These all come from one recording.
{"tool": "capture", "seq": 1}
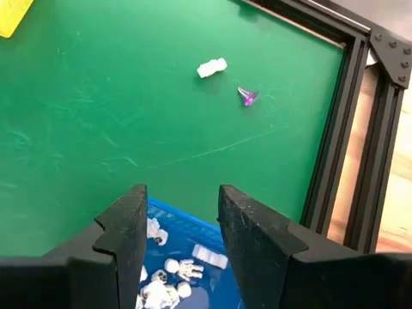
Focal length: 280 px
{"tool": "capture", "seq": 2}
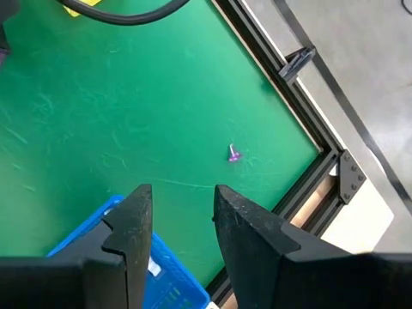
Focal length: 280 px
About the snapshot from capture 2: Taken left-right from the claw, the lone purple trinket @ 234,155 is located 0.082 metres right.
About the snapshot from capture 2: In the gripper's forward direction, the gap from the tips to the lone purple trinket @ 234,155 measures 0.255 metres.
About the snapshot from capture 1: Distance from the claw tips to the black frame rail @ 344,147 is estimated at 0.262 metres.
